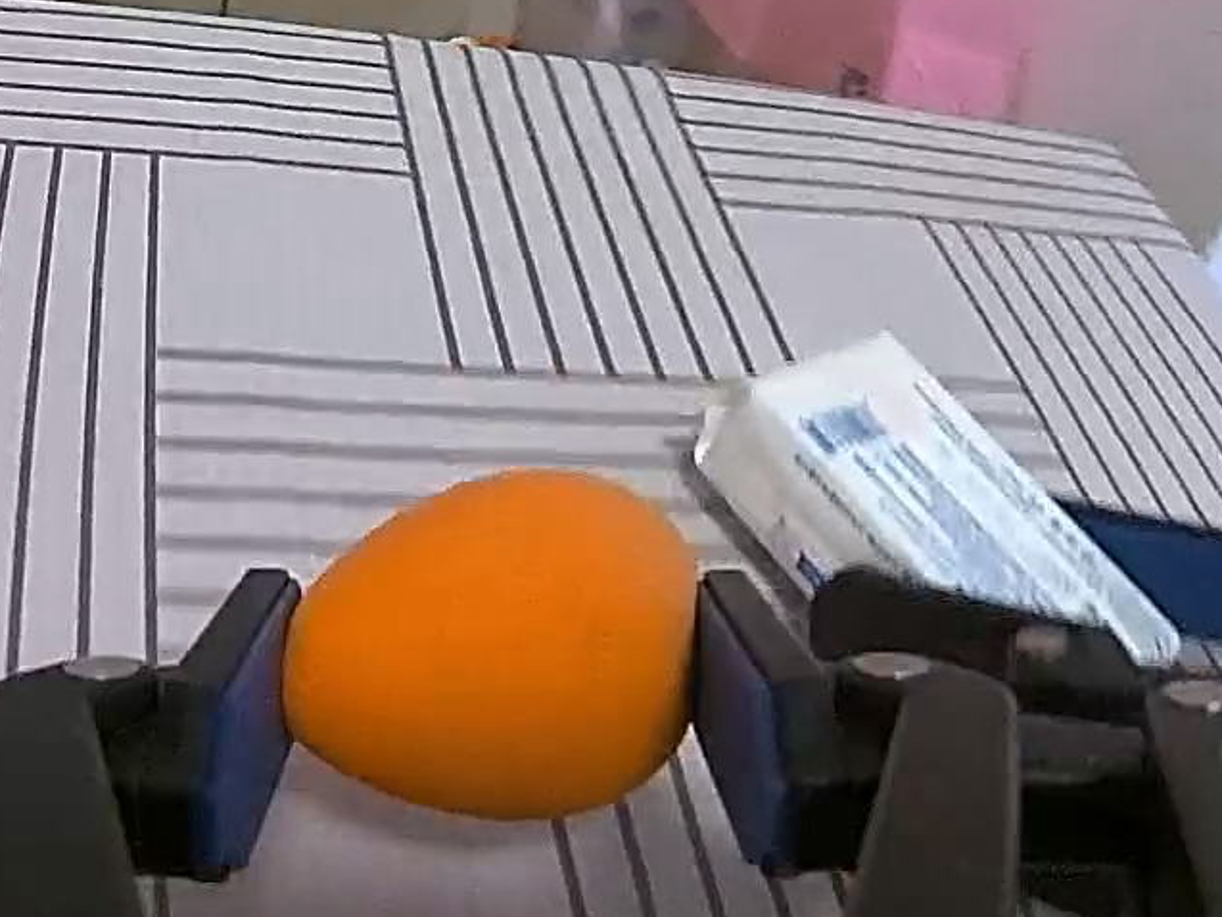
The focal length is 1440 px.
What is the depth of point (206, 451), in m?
0.233
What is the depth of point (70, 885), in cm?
7.2
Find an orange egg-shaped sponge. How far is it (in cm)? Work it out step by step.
Pixel: (490, 657)
Edges: (291, 626), (687, 656)
Size in the image = √((687 - 291)² + (656 - 626)²) = 397 px
Actual size ≈ 4.0 cm
Distance from the camera = focal length · actual size / size in the image = 1440 · 4.0 / 397 = 14.5 cm
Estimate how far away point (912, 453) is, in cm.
22.6
